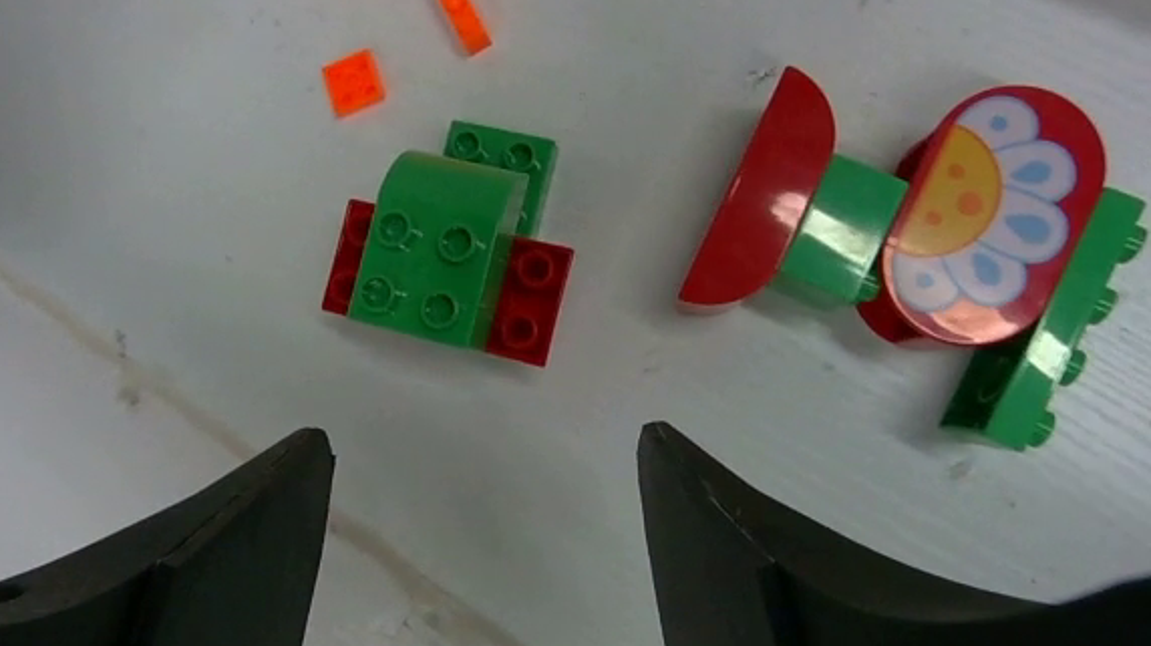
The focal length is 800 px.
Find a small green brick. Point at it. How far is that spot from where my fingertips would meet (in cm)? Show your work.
Where the fingertips would meet: at (482, 442), depth ~ 14.9 cm
Small green brick: at (844, 228), depth ~ 18.8 cm
Ahead = object depth - fingertip depth = 18.8 - 14.9 = 3.9 cm
Right of the fingertips ~ 8.4 cm
Down from the fingertips ~ -4.6 cm
Distance = sqrt(ahead**2 + right**2 + down**2) = sqrt(3.9**2 + 8.4**2 + (-4.6)**2) = 10.3 cm
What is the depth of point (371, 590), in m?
0.233
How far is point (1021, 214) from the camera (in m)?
0.180
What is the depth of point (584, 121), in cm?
23.2
